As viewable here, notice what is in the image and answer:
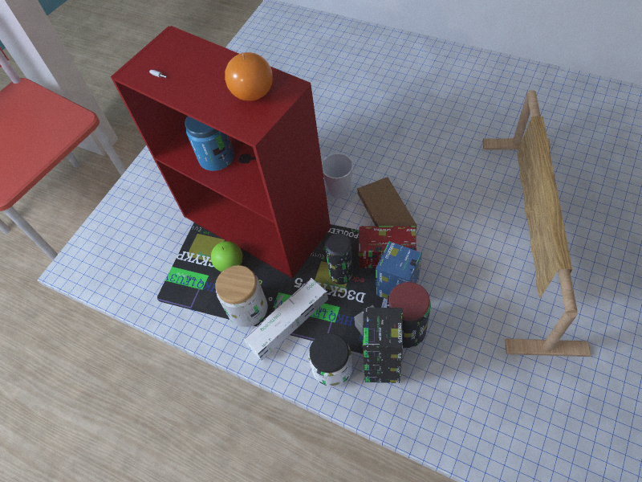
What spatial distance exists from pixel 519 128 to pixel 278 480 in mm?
1171

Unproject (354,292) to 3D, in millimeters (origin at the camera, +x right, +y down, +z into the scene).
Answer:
(73, 111, 1226)

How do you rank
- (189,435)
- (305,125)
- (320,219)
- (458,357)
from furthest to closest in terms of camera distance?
(189,435), (320,219), (458,357), (305,125)

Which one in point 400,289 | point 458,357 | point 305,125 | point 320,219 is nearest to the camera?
point 305,125

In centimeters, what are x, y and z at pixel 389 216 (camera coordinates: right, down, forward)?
(15.8, -5.6, 129.4)

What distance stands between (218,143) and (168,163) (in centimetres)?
15.1

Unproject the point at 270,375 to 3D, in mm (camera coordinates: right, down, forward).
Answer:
(-104, 274, 1146)

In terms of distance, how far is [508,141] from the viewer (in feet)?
4.58

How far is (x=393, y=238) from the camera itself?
1.20 m

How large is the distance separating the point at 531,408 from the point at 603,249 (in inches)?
15.92

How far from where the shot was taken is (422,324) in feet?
3.48

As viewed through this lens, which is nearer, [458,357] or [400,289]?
[400,289]

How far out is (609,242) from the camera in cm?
123.7

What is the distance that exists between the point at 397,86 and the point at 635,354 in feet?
2.91

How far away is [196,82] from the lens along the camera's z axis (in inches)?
38.29

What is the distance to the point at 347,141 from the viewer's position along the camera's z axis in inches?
57.41

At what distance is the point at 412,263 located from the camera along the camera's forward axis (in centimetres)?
111.2

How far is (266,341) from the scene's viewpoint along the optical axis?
1.14 meters

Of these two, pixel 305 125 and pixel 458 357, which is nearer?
pixel 305 125

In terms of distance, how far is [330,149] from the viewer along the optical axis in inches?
57.11

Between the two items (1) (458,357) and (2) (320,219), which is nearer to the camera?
(1) (458,357)

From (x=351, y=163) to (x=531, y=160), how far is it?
0.39 m

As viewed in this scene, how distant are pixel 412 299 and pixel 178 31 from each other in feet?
2.18
